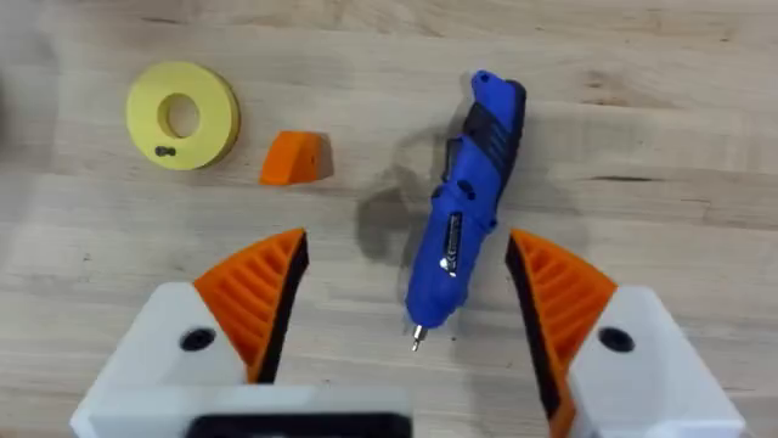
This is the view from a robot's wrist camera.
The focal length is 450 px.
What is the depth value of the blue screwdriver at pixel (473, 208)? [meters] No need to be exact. From the lens, the blue screwdriver at pixel (473, 208) is about 0.34 m away.
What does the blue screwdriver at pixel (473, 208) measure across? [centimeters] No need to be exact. The blue screwdriver at pixel (473, 208) is approximately 5 cm in width.
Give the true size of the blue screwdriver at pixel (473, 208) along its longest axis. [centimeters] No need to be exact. Along its longest axis, the blue screwdriver at pixel (473, 208) measures 20 cm.
